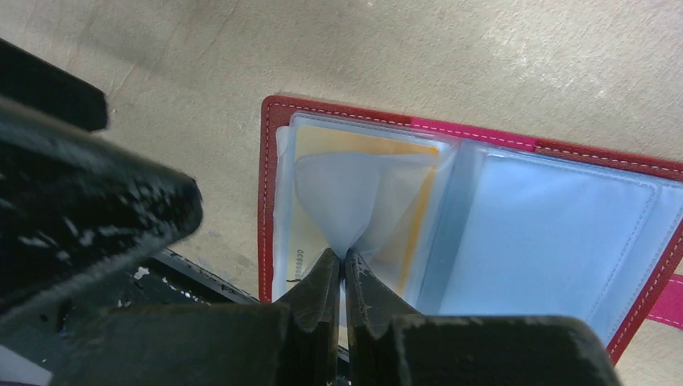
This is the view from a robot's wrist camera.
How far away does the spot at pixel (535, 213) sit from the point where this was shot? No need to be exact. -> 126 mm
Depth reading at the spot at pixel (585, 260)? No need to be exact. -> 129 mm
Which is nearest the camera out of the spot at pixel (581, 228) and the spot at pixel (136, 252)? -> the spot at pixel (136, 252)
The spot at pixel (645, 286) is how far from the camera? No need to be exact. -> 128 mm
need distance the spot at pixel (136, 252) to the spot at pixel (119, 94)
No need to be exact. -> 124 mm
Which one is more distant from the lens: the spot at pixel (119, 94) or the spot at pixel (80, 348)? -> the spot at pixel (119, 94)
